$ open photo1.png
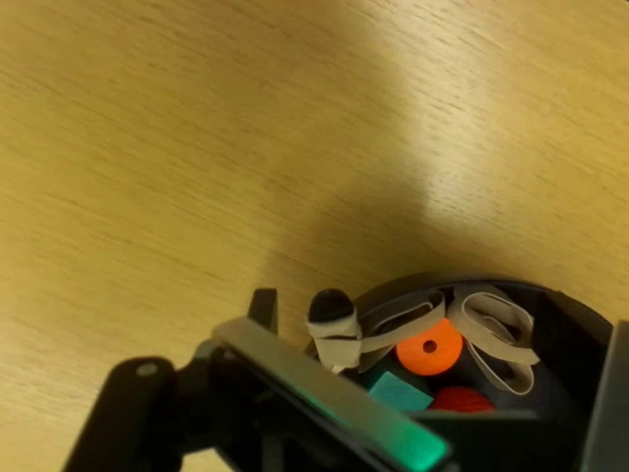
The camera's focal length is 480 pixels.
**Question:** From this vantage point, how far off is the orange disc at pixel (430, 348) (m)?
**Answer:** 0.24 m

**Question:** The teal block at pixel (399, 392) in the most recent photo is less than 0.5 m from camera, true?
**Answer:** yep

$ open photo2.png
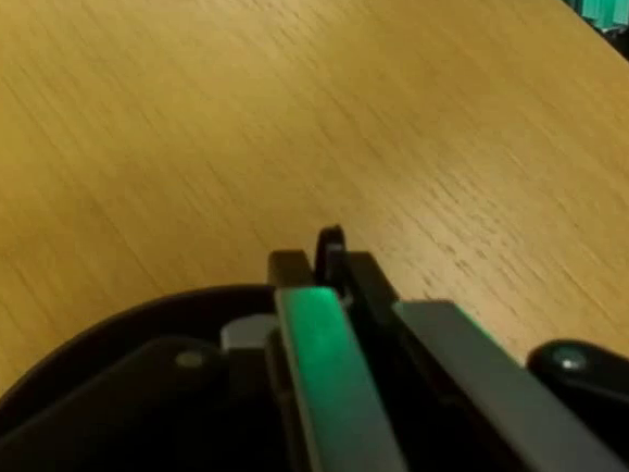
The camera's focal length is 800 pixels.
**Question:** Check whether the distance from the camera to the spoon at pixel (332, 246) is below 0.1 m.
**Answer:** nope

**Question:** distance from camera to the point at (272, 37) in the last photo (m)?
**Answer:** 0.29 m

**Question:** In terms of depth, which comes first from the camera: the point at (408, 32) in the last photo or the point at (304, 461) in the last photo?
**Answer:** the point at (304, 461) in the last photo

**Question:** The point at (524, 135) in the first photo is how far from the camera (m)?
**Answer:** 0.24 m

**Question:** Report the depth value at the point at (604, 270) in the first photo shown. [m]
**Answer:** 0.26 m

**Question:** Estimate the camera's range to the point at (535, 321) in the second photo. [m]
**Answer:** 0.28 m

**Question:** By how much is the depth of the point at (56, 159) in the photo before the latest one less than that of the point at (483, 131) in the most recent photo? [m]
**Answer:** 0.05 m

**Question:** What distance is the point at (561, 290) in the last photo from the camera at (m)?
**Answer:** 0.28 m

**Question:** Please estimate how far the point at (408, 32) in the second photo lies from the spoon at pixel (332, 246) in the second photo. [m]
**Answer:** 0.14 m

